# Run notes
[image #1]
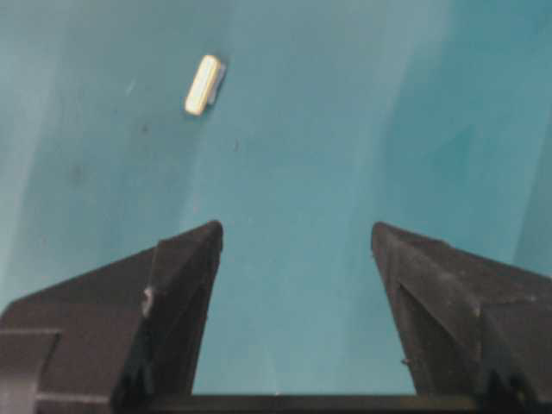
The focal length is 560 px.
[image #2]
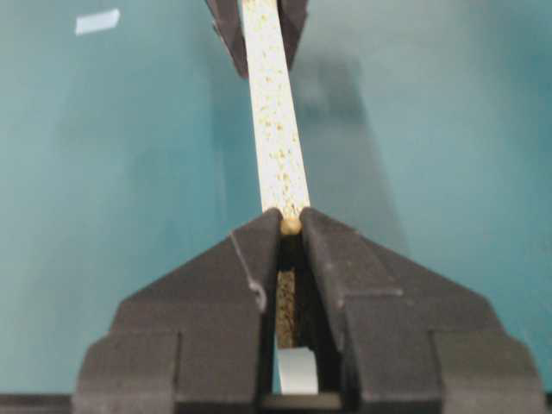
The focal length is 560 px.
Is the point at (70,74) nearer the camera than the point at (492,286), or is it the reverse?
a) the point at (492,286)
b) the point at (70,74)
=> a
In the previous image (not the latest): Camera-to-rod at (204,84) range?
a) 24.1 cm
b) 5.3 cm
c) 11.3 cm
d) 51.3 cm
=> a
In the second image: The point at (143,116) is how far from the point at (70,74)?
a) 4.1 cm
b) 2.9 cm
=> a
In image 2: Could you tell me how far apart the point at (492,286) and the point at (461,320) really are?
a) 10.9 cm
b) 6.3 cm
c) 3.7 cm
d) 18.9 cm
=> a
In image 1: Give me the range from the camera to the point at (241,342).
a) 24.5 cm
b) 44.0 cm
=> a
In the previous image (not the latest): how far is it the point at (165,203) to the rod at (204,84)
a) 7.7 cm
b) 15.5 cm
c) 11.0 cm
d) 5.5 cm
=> d
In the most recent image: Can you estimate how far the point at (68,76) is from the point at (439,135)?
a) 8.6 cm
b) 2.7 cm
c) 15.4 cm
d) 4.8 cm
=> c
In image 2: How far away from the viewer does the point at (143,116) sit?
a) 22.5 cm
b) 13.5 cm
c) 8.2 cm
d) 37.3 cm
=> a
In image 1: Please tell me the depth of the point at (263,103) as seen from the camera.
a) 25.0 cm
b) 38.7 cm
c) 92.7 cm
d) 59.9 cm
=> a
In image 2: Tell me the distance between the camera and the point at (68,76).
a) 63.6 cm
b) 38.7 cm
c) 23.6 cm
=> c
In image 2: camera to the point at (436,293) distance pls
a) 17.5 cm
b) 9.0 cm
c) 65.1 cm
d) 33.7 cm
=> b
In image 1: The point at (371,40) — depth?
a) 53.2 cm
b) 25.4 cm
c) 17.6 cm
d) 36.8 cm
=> b
